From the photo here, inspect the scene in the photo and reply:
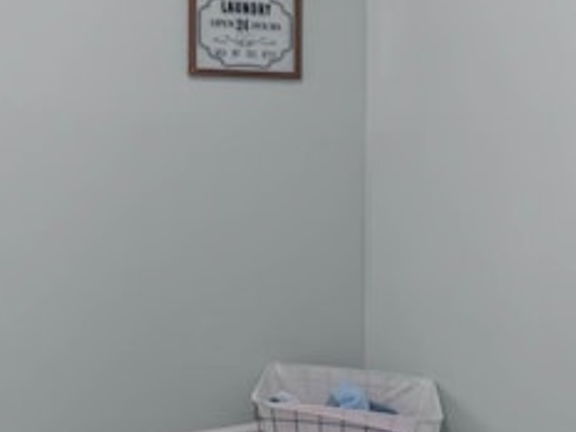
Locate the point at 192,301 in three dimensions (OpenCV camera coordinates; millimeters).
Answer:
(-328, 278, 2504)

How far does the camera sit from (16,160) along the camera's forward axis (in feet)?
7.02

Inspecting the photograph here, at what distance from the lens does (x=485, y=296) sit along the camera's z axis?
242cm

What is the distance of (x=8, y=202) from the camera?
7.02 ft

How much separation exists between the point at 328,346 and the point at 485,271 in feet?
2.15

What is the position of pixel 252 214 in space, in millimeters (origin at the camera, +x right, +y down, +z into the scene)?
(-136, -10, 2589)

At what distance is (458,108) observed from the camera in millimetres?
2455

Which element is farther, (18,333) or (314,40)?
(314,40)

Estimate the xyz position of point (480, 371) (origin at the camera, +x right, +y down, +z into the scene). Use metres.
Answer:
(0.54, 0.45, 2.46)

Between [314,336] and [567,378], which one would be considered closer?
[567,378]

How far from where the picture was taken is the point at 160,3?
2.34 m

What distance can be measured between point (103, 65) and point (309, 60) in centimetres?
76

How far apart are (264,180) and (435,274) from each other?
0.62 meters

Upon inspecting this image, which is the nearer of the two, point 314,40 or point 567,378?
point 567,378

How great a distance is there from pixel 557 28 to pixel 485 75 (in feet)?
0.87

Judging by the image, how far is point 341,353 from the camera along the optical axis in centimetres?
283

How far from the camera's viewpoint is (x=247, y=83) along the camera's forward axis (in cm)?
253

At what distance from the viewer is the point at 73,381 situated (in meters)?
2.31

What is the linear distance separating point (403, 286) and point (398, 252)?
117 millimetres

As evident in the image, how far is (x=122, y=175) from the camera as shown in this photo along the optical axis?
233 centimetres

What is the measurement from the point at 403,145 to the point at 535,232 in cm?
58
